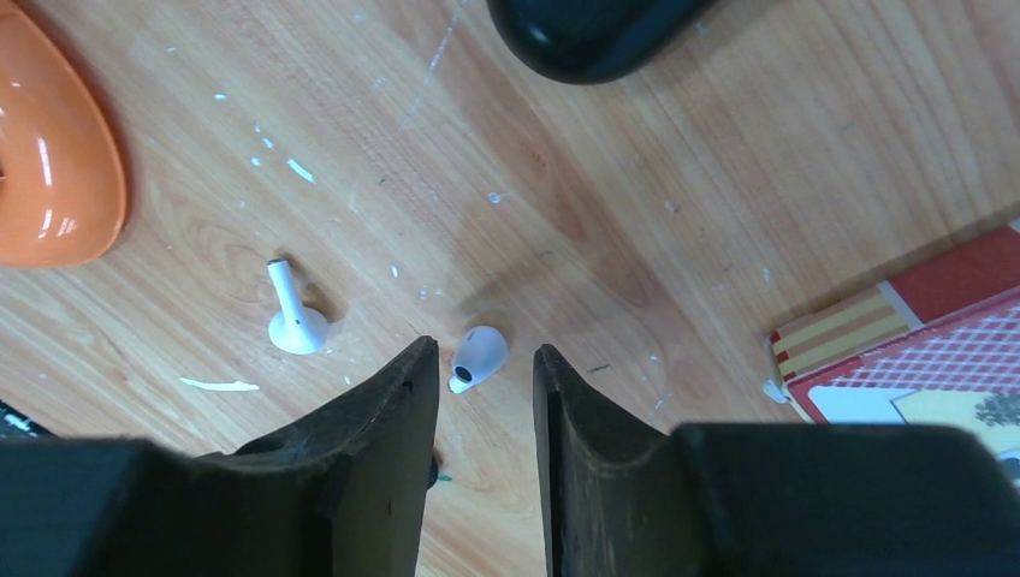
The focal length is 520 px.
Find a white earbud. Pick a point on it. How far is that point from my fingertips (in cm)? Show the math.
Where the fingertips would meet: at (484, 348), depth ≈ 14.9 cm
White earbud: at (479, 357), depth ≈ 15.3 cm
Ahead = object depth - fingertip depth = 15.3 - 14.9 = 0.4 cm
Right of the fingertips ≈ -0.2 cm
Down from the fingertips ≈ 0.3 cm
Straight-line distance = √(ahead² + right² + down²) = √(0.4² + (-0.2)² + 0.3²) = 0.5 cm
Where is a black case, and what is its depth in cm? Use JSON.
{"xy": [589, 30], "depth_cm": 9.1}
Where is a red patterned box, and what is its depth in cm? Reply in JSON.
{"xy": [914, 337], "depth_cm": 11.6}
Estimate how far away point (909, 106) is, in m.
0.11
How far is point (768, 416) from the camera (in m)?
0.16
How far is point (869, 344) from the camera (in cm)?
12.1
